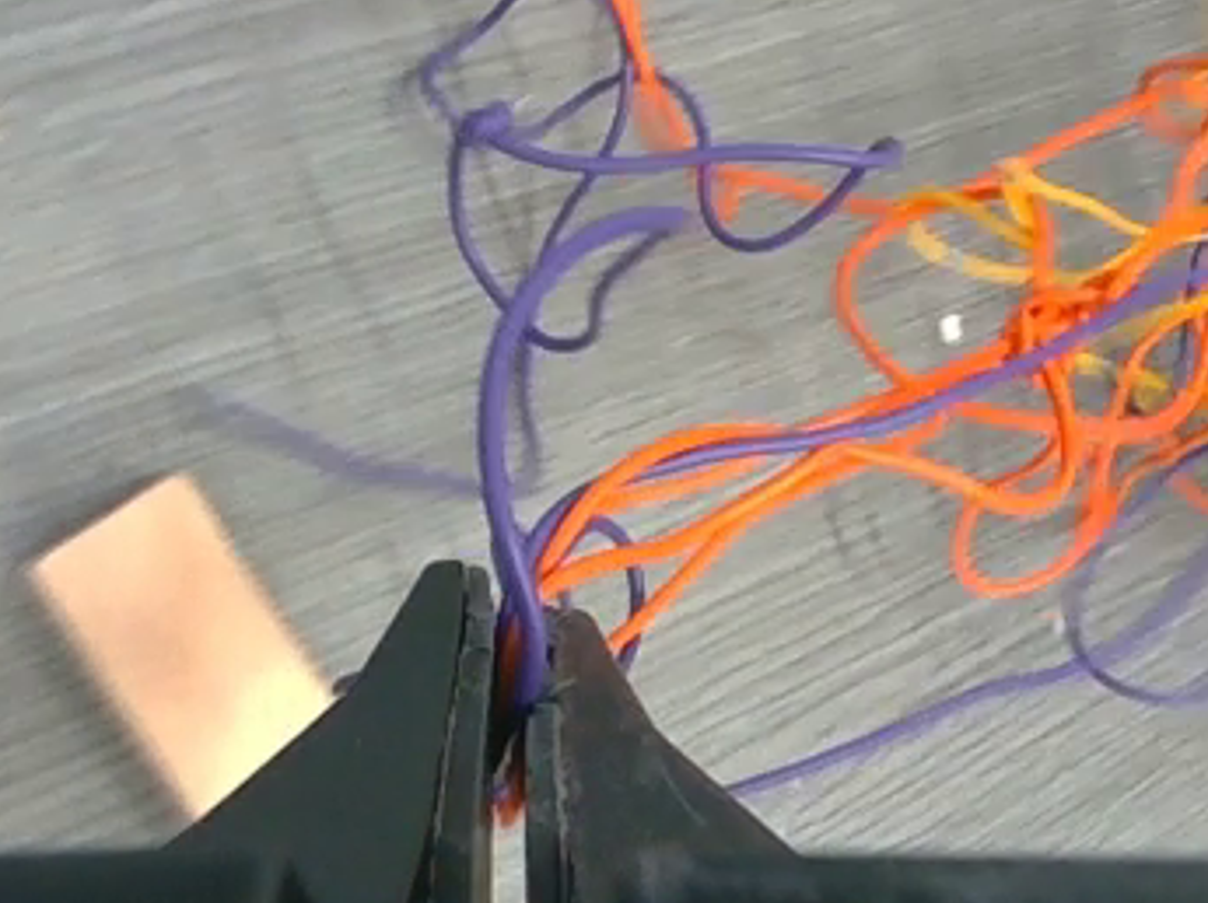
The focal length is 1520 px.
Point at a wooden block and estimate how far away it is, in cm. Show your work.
Position in the image: (155, 600)
Edges: (107, 694), (264, 589)
Span in the image = sqrt((264 - 107)^2 + (694 - 589)^2) = 189 px
Actual span: about 2.5 cm
Depth = focal length * actual span / span in the image = 1520 * 2.5 / 189 = 20.1 cm
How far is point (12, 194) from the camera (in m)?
0.21
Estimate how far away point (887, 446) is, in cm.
28.2
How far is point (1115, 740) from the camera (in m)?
0.30
